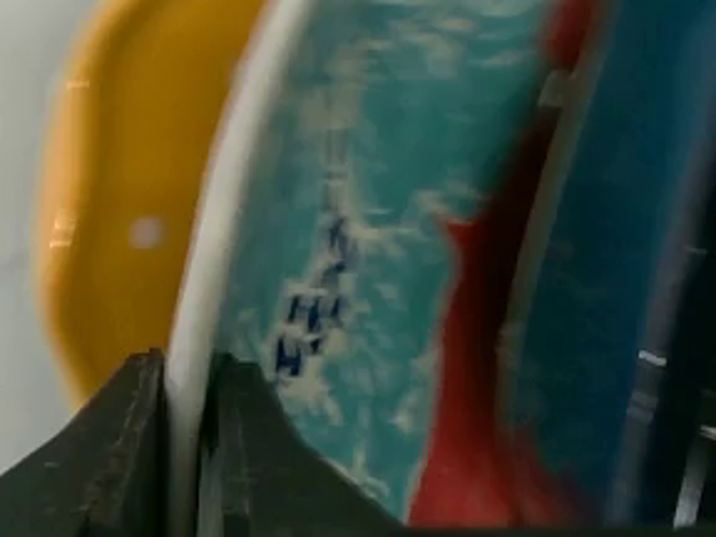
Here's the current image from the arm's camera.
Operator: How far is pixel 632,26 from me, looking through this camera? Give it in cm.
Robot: 22.6 cm or so.
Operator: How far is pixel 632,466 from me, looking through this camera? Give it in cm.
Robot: 18.8 cm or so.
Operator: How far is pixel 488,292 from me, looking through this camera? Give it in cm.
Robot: 26.0 cm or so.
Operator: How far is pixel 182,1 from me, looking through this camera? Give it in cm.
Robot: 19.0 cm or so.
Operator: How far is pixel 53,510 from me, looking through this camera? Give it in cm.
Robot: 8.5 cm or so.
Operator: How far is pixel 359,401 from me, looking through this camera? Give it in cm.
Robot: 21.3 cm or so.
